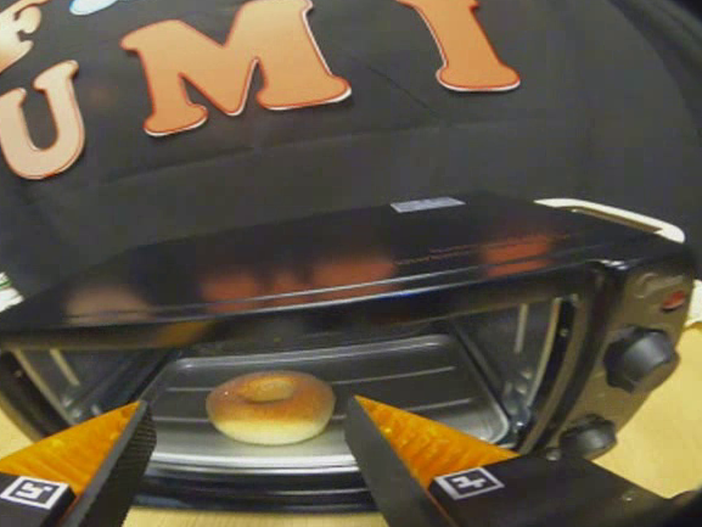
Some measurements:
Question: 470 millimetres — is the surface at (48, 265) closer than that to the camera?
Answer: No.

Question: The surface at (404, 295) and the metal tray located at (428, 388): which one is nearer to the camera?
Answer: surface at (404, 295)

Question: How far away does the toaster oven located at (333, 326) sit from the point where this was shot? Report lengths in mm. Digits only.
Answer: 136

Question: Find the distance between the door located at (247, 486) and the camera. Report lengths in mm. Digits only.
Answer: 188

